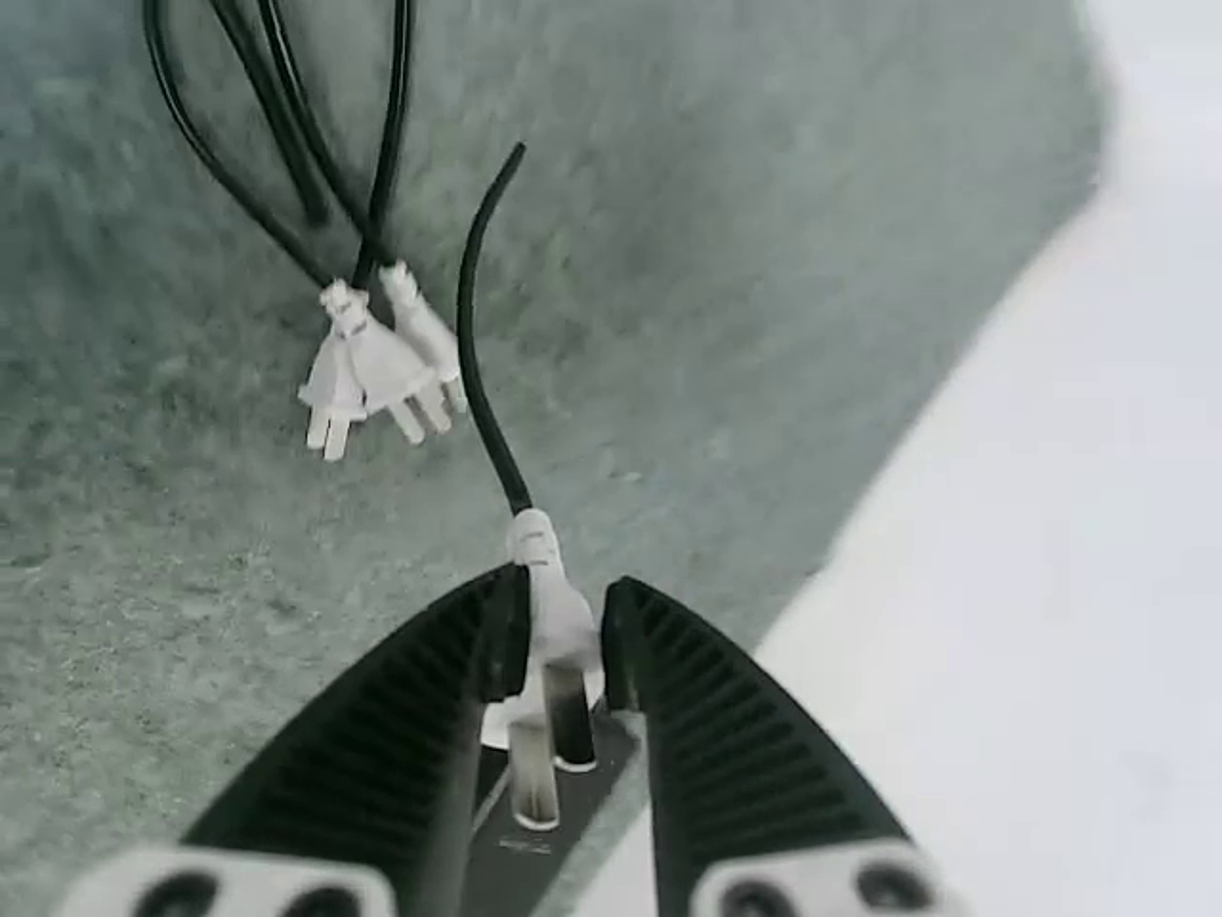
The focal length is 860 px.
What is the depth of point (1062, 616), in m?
0.45
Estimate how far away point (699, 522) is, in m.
0.41
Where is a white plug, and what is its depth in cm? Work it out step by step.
Position in the image: (396, 381)
Edge pixels: (354, 371), (411, 348)
Size in the image = √((411 − 354)² + (371 − 348)²) = 61 px
True size ≈ 1.9 cm
Depth = focal length × true size ÷ size in the image = 860 × 1.9 ÷ 61 = 26.8 cm
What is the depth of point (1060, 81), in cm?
46.1
